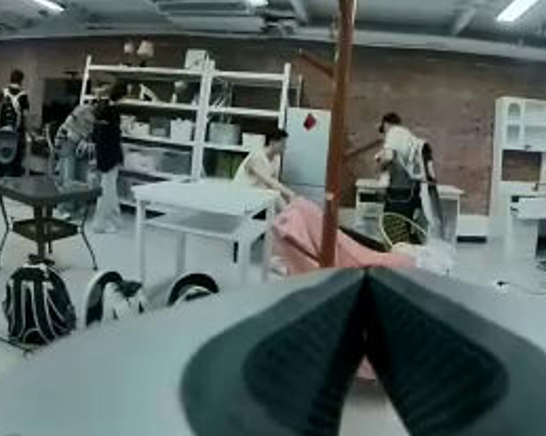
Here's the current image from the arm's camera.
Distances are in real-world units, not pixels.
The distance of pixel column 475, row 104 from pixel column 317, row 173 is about 2.1 meters.
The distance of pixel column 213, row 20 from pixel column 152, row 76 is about 1.0 meters.
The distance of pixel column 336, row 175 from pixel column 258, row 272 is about 2.1 meters.
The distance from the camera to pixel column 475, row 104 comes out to 3.0 meters.
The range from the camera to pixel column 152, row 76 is 3.6 meters.
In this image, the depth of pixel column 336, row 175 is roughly 0.6 meters.
